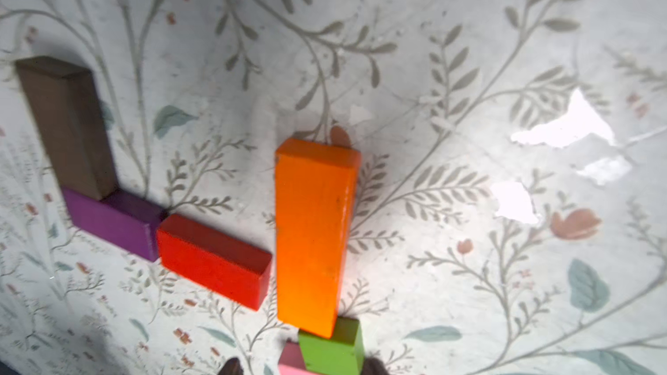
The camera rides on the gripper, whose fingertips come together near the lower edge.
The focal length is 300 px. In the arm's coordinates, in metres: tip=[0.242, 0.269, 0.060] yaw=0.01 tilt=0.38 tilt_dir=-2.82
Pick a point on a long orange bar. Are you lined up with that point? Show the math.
Long orange bar: pixel (313, 235)
Spot straight below the gripper: (348, 267)
Offset right in the image ≈ -0.014 m
Offset up in the image ≈ 0.019 m
Image right, in the arm's axes = (cos(yaw), sin(yaw)) = (cos(0.01), sin(0.01)) = (1.000, 0.010)
Image up, in the arm's axes = (-sin(yaw), cos(yaw)) = (-0.010, 1.000)
Move = offset right × image right + offset up × image up = -0.014 × (1.000, 0.010) + 0.019 × (-0.010, 1.000) = (-0.014, 0.019) m
Target = tip + move = (0.242, 0.269) + (-0.014, 0.019) = (0.228, 0.288) m
Distance to move = √((-0.014)² + 0.019²) = 0.024 m
Lined up (within 0.02 m)? 0.024 ≥ 0.02, so no
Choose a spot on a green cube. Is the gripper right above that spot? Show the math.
Green cube: pixel (331, 354)
Spot straight below the gripper: (348, 267)
Offset right in the image ≈ -0.004 m
Offset up in the image ≈ -0.054 m
Image right, in the arm's axes = (cos(yaw), sin(yaw)) = (cos(0.01), sin(0.01)) = (1.000, 0.010)
Image up, in the arm's axes = (-sin(yaw), cos(yaw)) = (-0.010, 1.000)
Move = offset right × image right + offset up × image up = -0.004 × (1.000, 0.010) + (-0.054) × (-0.010, 1.000) = (-0.003, -0.054) m
Target = tip + move = (0.242, 0.269) + (-0.003, -0.054) = (0.239, 0.215) m
Distance to move = √((-0.003)² + (-0.054)²) = 0.054 m
Lined up (within 0.02 m)? 0.054 ≥ 0.02, so no
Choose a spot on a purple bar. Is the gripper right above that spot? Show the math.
Purple bar: pixel (112, 224)
Spot straight below the gripper: (348, 267)
Offset right in the image ≈ -0.133 m
Offset up in the image ≈ -0.008 m, ignoring height (the point only appears above the landing spot because of the viewpoint)
Image right, in the arm's axes = (cos(yaw), sin(yaw)) = (cos(0.01), sin(0.01)) = (1.000, 0.010)
Image up, in the arm's axes = (-sin(yaw), cos(yaw)) = (-0.010, 1.000)
Move = offset right × image right + offset up × image up = -0.133 × (1.000, 0.010) + (-0.008) × (-0.010, 1.000) = (-0.133, -0.009) m
Target = tip + move = (0.242, 0.269) + (-0.133, -0.009) = (0.109, 0.260) m
Distance to move = √((-0.133)² + (-0.009)²) = 0.133 m
Lined up (within 0.02 m)? 0.133 ≥ 0.02, so no
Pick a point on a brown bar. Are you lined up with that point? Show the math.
Brown bar: pixel (64, 124)
Spot straight below the gripper: (348, 267)
Offset right in the image ≈ -0.138 m
Offset up in the image ≈ 0.046 m
Image right, in the arm's axes = (cos(yaw), sin(yaw)) = (cos(0.01), sin(0.01)) = (1.000, 0.010)
Image up, in the arm's axes = (-sin(yaw), cos(yaw)) = (-0.010, 1.000)
Move = offset right × image right + offset up × image up = -0.138 × (1.000, 0.010) + 0.046 × (-0.010, 1.000) = (-0.138, 0.045) m
Target = tip + move = (0.242, 0.269) + (-0.138, 0.045) = (0.104, 0.314) m
Distance to move = √((-0.138)² + 0.045²) = 0.145 m
Lined up (within 0.02 m)? 0.145 ≥ 0.02, so no
